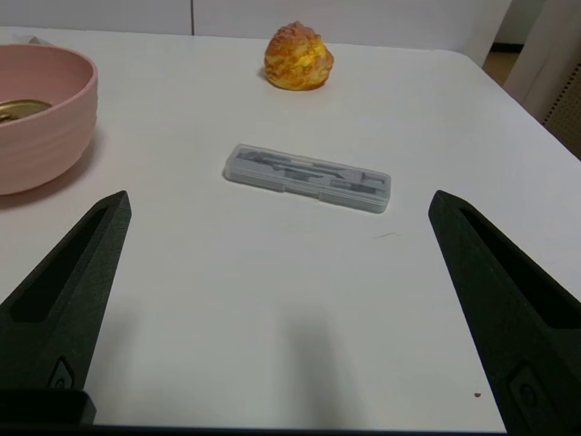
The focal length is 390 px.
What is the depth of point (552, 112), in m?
1.222
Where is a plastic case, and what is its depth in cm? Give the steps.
Location: (345, 185)
Edge pixels: (227, 161), (389, 195)
Size in pixels = sqrt((389 - 227)**2 + (195 - 161)**2) = 166 px
Physical size ~ 12.8 cm
Depth = focal length * physical size / size in pixels = 390 * 12.8 / 166 = 30.1 cm
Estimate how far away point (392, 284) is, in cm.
24.3
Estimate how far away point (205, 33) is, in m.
0.580
